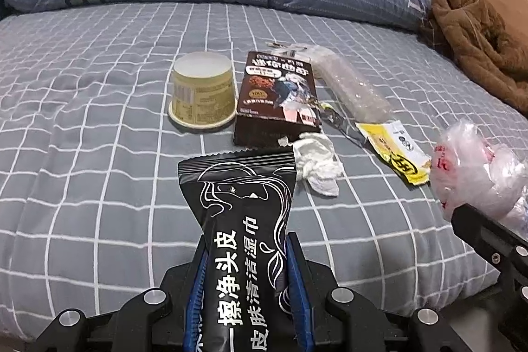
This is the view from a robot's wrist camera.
The distance between the lens and the black wet-wipe packet is 5 inches.
The distance from the camera to the brown jacket is 25 inches.
Side to side, the width of the yellow cup is about 3 inches.
